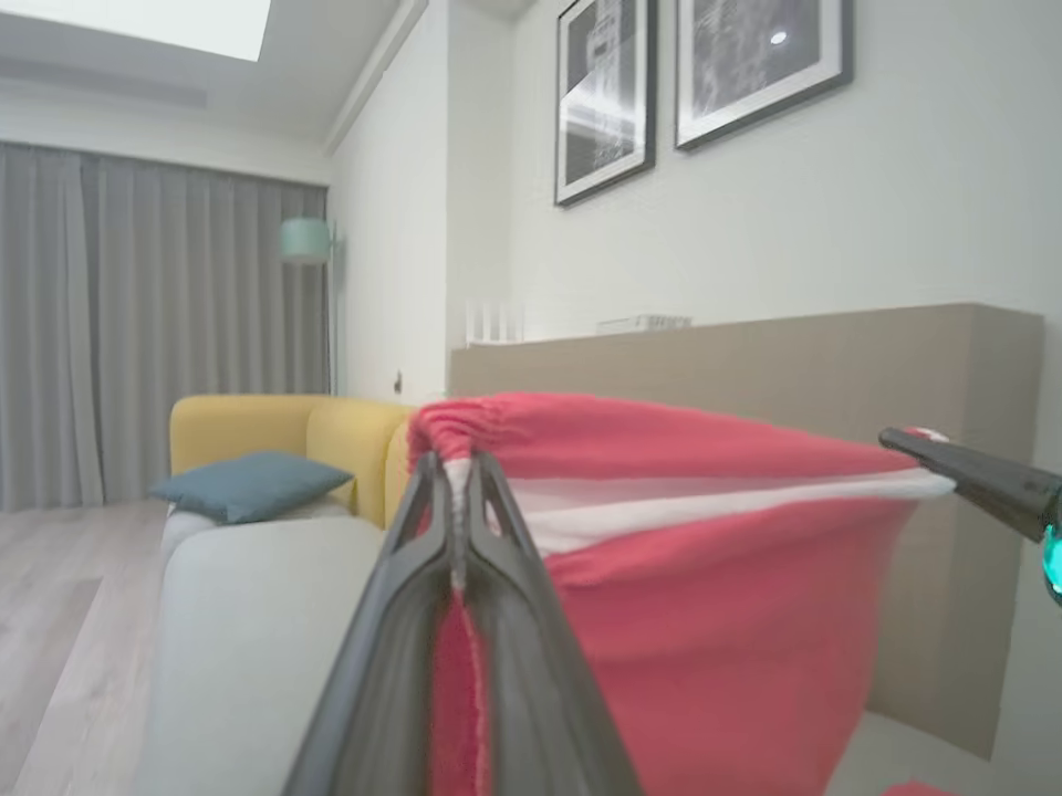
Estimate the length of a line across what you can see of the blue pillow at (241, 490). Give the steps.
Physical size ~ 50.6 cm
Opposite edges: (176, 507), (335, 467)
Apparent size = sqrt((335 - 176)**2 + (507 - 467)**2) = 164 px
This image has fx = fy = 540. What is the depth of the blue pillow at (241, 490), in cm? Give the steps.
Distance = focal length * physical size / apparent size = 540 * 50.6 / 164 = 166.6 cm
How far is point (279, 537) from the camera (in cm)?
138.9
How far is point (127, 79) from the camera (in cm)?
290.4
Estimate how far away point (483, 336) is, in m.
2.006
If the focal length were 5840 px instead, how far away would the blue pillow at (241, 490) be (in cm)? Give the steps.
Distance = focal length * physical size / apparent size = 5840 * 50.6 / 164 = 1801.9 cm
